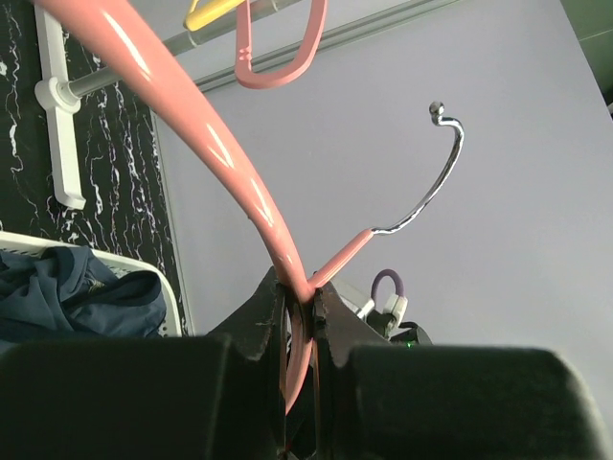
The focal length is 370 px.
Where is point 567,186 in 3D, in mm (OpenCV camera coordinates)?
(528, -96, 752)

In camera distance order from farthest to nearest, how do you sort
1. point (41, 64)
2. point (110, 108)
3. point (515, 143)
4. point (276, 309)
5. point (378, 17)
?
1. point (378, 17)
2. point (515, 143)
3. point (110, 108)
4. point (41, 64)
5. point (276, 309)

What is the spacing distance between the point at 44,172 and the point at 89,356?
62.7cm

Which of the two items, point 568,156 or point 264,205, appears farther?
point 568,156

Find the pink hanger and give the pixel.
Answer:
(225, 158)

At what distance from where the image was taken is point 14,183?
48.3cm

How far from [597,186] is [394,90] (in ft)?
1.516

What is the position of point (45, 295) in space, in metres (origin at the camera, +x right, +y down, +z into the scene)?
(-0.257, 0.061, 0.361)

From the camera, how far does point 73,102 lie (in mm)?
583

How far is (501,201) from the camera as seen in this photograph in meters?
0.776

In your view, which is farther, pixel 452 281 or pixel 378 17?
pixel 378 17

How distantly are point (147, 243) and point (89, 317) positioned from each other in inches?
13.07

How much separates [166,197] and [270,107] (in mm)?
332

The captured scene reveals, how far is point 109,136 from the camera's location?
0.701 meters

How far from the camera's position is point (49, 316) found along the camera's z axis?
35.8 centimetres

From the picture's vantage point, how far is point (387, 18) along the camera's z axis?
33.51 inches

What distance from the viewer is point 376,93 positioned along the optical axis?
2.825ft

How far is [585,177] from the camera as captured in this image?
746mm
